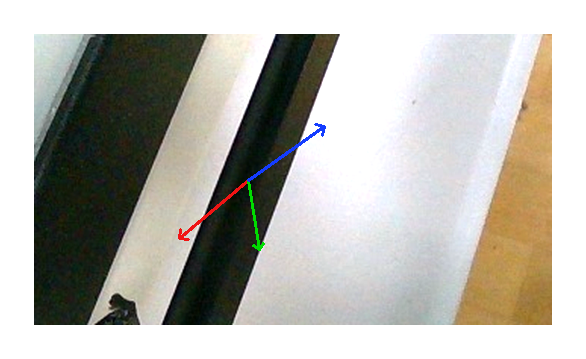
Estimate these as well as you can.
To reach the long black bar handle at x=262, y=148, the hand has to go left.
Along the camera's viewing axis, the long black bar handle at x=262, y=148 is 0.10 m out.
